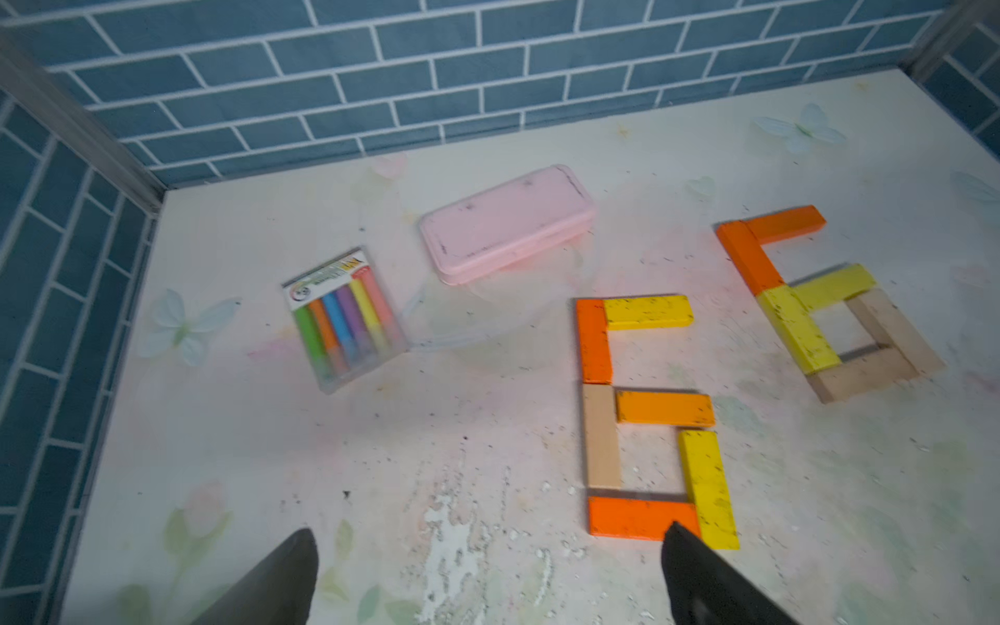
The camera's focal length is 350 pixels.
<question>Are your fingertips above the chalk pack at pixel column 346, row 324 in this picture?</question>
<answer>No.</answer>
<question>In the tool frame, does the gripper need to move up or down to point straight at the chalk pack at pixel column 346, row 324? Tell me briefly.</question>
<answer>Shift down.</answer>
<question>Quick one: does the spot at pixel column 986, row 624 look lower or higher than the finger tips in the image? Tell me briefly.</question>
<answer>The spot at pixel column 986, row 624 is lower in the image.</answer>
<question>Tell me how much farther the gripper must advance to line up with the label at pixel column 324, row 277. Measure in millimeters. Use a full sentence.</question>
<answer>The forward distance from the fingertips along the tool axis to the label at pixel column 324, row 277 is 328 millimeters.</answer>
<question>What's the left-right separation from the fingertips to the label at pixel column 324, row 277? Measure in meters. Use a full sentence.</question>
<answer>The lateral move that lines the hand up with the label at pixel column 324, row 277 is 0.191 meters to the left.</answer>
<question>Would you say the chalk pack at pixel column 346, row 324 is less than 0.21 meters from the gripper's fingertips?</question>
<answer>No</answer>
